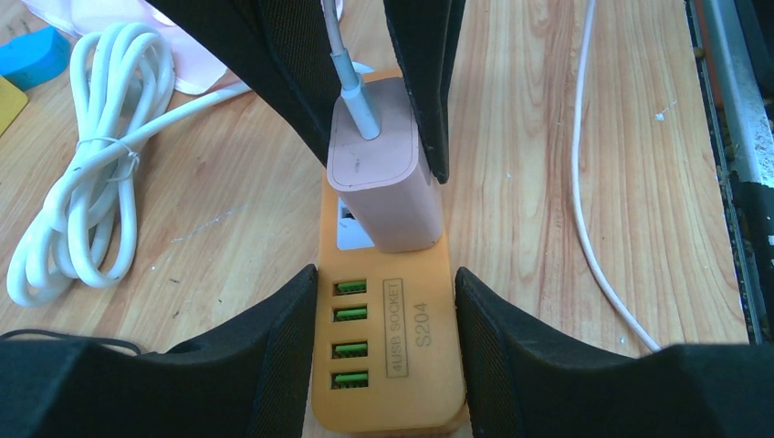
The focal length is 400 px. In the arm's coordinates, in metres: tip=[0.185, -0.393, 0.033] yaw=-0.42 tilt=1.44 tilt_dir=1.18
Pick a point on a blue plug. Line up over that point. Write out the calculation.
Blue plug: at (36, 54)
Where the gripper would land: (392, 271)
Error right in the picture ~ -0.297 m
Error up in the picture ~ 0.211 m
Picture right, in the arm's axes = (cos(yaw), sin(yaw)) = (cos(-0.42), sin(-0.42)) = (0.913, -0.408)
Picture up, in the arm's axes = (-sin(yaw), cos(yaw)) = (0.408, 0.913)
Move = error right * picture right + error up * picture up = -0.297 * (0.913, -0.408) + 0.211 * (0.408, 0.913) = (-0.185, 0.314) m
New position = tip + move = (0.185, -0.393) + (-0.185, 0.314) = (0.000, -0.079) m
Length of the move = sqrt((-0.185)**2 + 0.314**2) = 0.364 m
Already lined up (within 0.02 m)? 0.364 >= 0.02, so no
